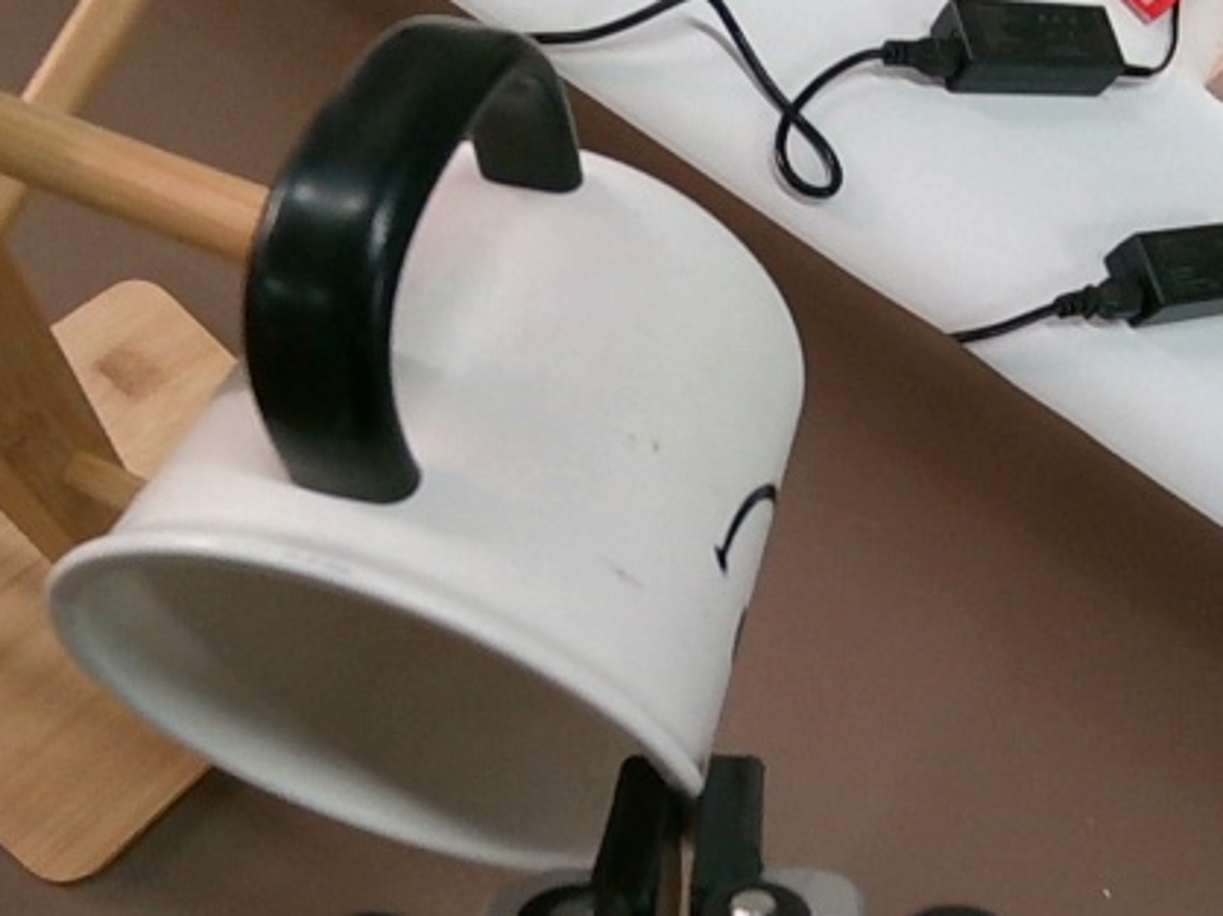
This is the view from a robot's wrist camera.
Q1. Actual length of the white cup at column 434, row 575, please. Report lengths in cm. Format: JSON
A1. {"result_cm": 11.1}

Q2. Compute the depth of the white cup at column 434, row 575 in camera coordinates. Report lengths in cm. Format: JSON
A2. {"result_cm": 12.7}

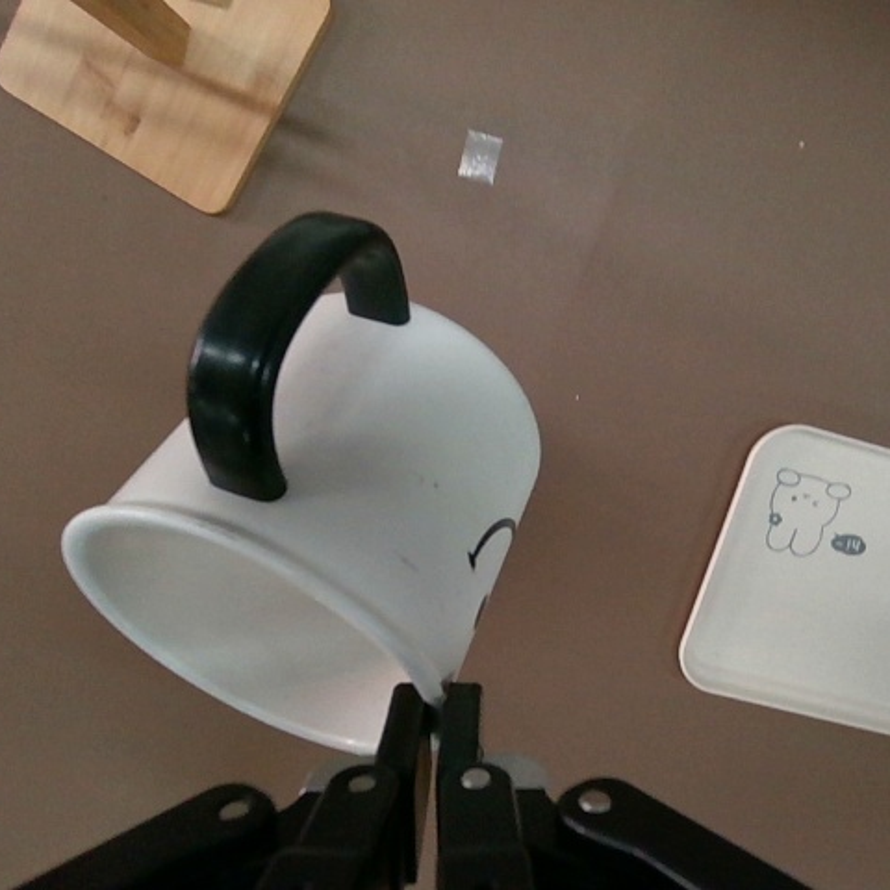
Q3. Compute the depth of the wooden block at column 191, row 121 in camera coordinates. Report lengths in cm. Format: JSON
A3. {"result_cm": 46.1}

